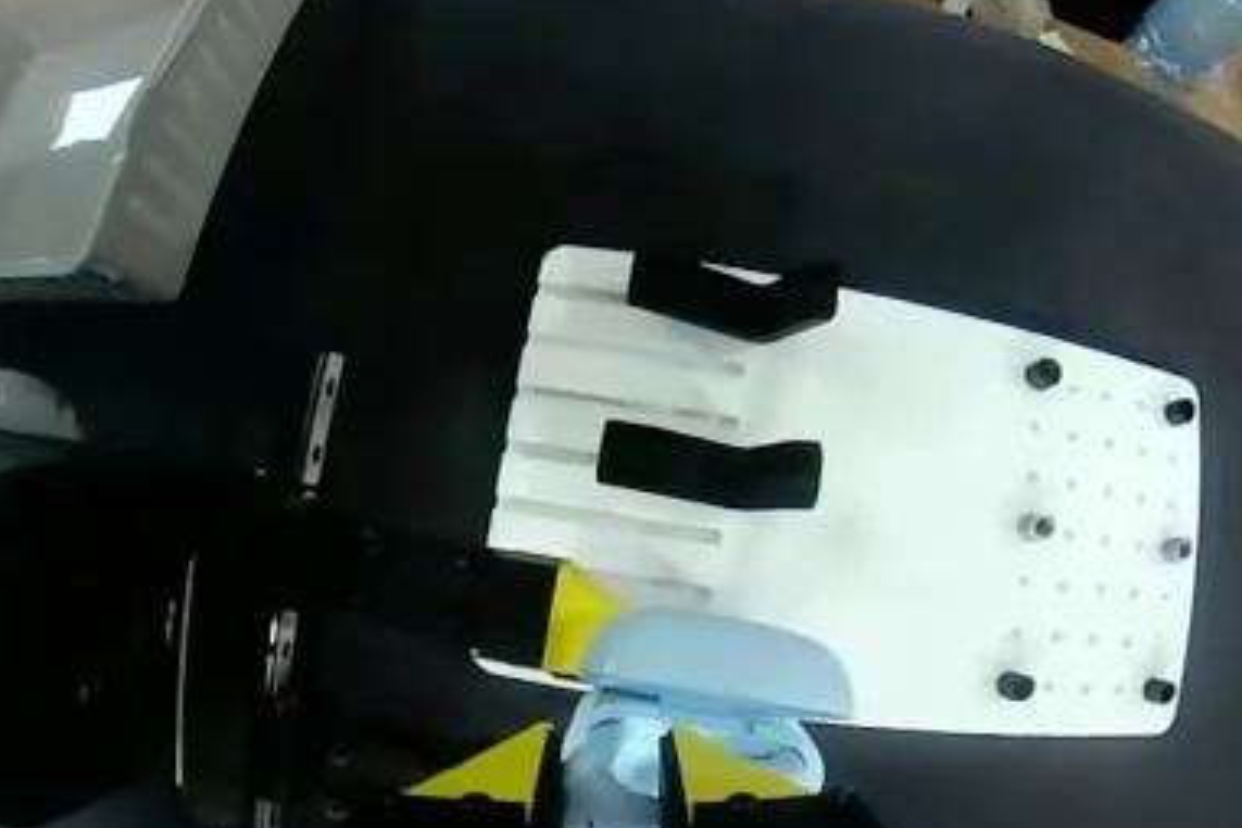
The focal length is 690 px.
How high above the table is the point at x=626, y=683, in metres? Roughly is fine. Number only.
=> 0.13
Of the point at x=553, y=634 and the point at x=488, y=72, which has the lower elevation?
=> point at x=488, y=72
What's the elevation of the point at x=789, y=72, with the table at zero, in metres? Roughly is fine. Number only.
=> 0.00
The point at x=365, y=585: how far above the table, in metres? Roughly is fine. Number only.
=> 0.11
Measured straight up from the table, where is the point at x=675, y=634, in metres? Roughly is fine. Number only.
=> 0.13
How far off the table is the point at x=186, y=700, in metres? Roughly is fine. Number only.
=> 0.12
